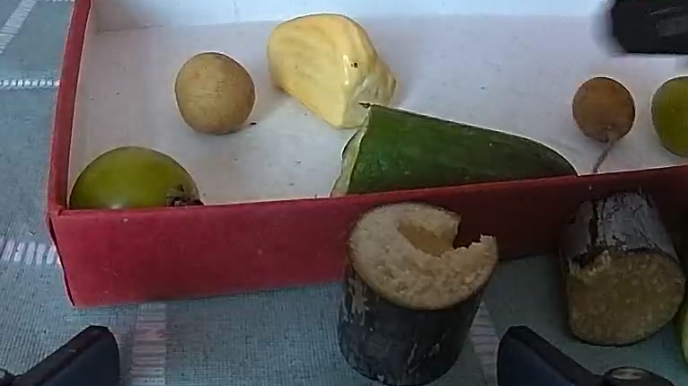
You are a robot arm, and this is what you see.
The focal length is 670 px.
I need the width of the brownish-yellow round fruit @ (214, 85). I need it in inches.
The brownish-yellow round fruit @ (214, 85): about 1.1 in.
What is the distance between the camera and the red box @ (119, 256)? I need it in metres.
About 0.163 m from the camera.
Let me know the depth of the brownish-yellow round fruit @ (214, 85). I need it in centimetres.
Around 22.8 cm.
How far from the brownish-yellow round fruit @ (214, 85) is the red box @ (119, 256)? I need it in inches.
It comes to 3.3 in.
